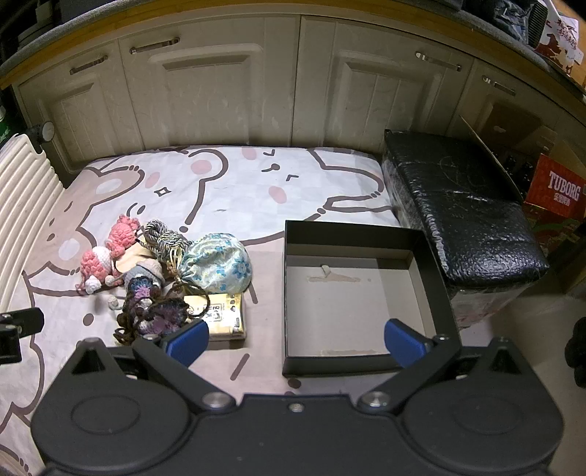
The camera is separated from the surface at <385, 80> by 43 cm.
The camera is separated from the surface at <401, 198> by 44 cm.
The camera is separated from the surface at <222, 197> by 46 cm.
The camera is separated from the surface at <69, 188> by 48 cm.
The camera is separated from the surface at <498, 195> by 40 cm.
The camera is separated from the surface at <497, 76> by 37 cm.
